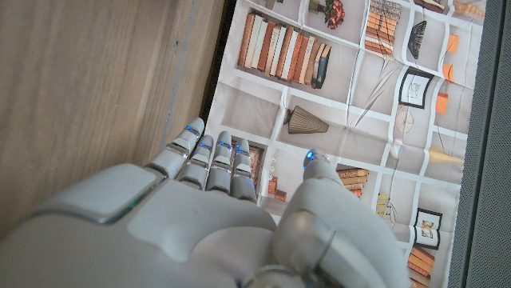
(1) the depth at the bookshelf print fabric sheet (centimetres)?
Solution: 55.2 cm
